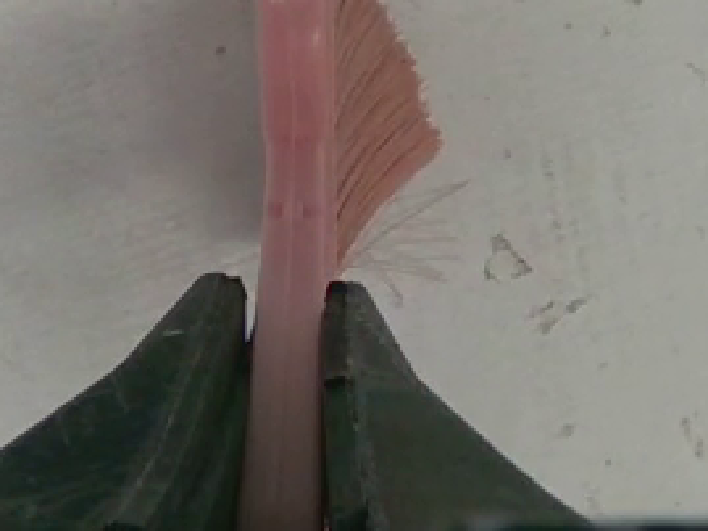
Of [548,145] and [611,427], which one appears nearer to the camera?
[548,145]

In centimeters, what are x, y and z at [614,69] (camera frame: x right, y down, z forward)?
(6.7, -5.0, 29.0)

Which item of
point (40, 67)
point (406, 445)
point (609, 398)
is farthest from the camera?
point (609, 398)

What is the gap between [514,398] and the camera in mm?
307

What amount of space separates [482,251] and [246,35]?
82 millimetres

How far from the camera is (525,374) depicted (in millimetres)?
306

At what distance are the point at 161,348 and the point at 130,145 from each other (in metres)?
0.15

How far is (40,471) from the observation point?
8.4 centimetres

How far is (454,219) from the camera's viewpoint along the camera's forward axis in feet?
0.95

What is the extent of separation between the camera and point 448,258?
0.29 meters

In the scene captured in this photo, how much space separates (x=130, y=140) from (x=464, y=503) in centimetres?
19.7

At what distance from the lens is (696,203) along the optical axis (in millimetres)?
306

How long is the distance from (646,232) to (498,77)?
2.37 inches

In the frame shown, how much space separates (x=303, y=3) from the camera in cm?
15.6

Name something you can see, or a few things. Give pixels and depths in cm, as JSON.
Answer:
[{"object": "pink brush", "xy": [301, 53], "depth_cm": 15.6}]

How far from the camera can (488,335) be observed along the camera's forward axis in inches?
11.83

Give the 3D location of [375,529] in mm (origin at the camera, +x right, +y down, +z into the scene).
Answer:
(1, 16, 73)

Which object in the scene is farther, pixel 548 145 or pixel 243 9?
pixel 548 145
